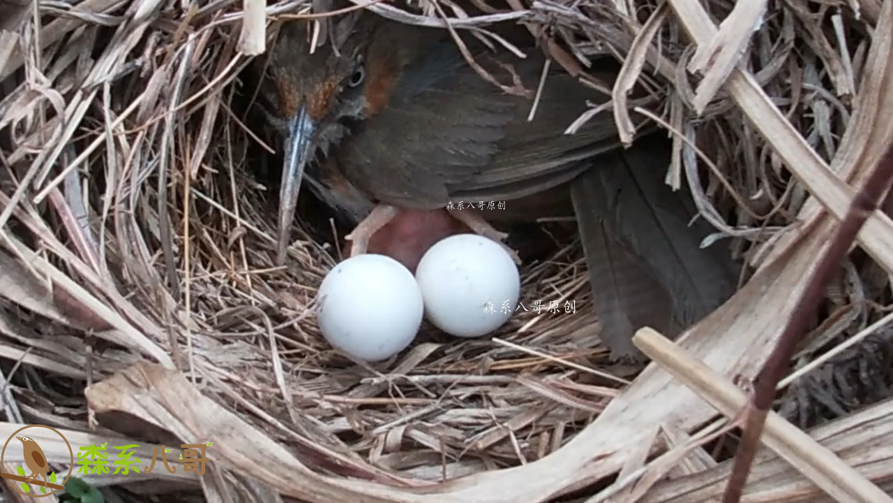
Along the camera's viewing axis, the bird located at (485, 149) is 35.9 centimeters out.
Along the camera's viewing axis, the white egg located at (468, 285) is 34.5 centimeters out.
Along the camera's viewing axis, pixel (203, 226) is 36.4 centimeters out.
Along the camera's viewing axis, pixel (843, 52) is 30.2 centimeters out.
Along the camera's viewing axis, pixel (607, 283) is 34.3 centimeters out.
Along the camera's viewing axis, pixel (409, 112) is 37.2 centimeters out.
